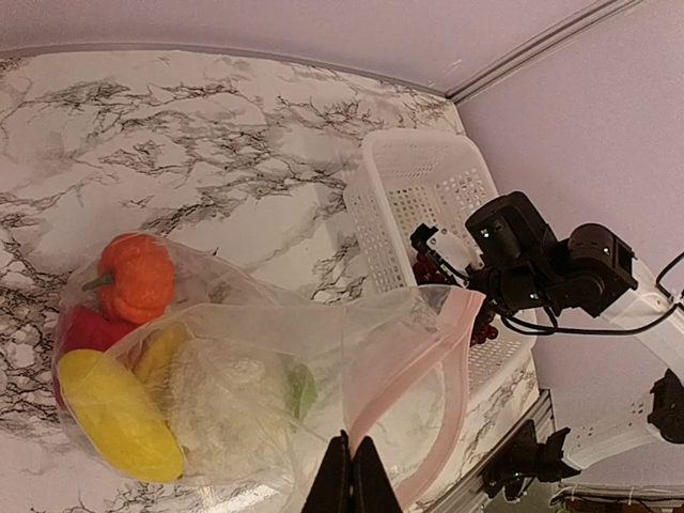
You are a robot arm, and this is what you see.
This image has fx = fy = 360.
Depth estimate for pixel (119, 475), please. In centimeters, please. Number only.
24.7

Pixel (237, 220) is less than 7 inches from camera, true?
No.

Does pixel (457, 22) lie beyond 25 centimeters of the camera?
Yes.

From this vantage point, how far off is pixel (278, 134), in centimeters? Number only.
44.5

